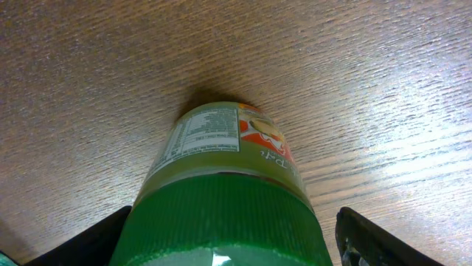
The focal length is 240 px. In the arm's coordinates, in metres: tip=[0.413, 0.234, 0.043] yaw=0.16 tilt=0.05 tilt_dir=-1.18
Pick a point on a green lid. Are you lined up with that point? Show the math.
Green lid: pixel (222, 219)
Where the gripper would land: (233, 155)
Offset right in the picture ≈ -0.003 m
Offset up in the picture ≈ 0.028 m (measured in the arm's xy plane; from this camera angle, the point appears below the landing spot)
Picture right, in the arm's axes = (cos(yaw), sin(yaw)) = (cos(0.16), sin(0.16)) = (0.987, 0.159)
Picture up, in the arm's axes = (-sin(yaw), cos(yaw)) = (-0.159, 0.987)
Move = offset right × picture right + offset up × picture up = -0.003 × (0.987, 0.159) + 0.028 × (-0.159, 0.987) = (-0.007, 0.027) m
Target = tip + move = (0.413, 0.234) + (-0.007, 0.027) = (0.406, 0.261) m
Length of the move = √((-0.007)² + 0.027²) = 0.028 m
Lined up (within 0.02 m)? 0.028 ≥ 0.02, so no
